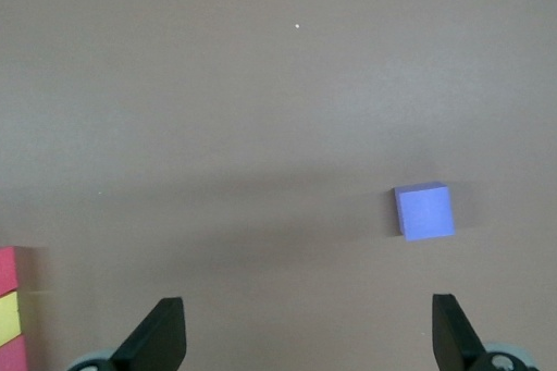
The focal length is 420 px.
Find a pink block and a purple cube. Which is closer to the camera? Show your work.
Pink block: at (5, 284), depth: about 57.1 cm
Purple cube: at (424, 210), depth: about 51.1 cm
Depths: 51.1 < 57.1
Answer: purple cube
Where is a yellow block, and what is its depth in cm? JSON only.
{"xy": [3, 328], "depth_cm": 56.3}
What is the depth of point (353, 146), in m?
0.570
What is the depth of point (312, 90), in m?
0.568
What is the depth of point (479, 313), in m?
0.574
